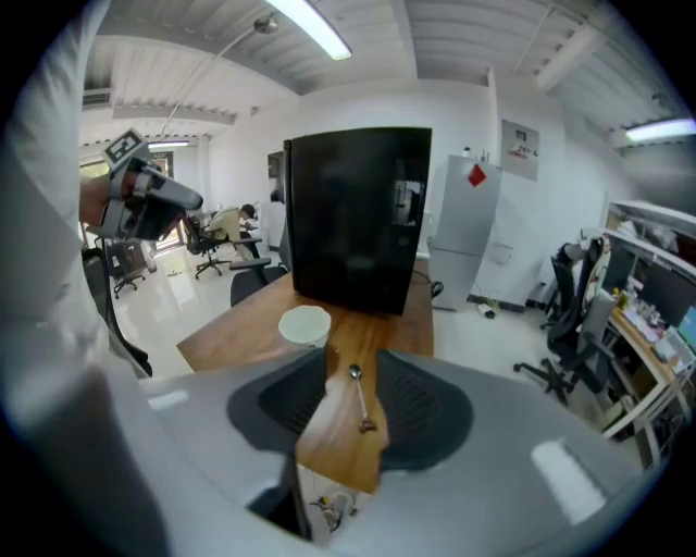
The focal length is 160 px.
Point x=357, y=212 and point x=225, y=160: which is further from the camera? Farther: point x=225, y=160
Point x=367, y=173 is how far from point x=451, y=264? Looks like 144.1 cm.
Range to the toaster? No toaster in view, so I can't say.
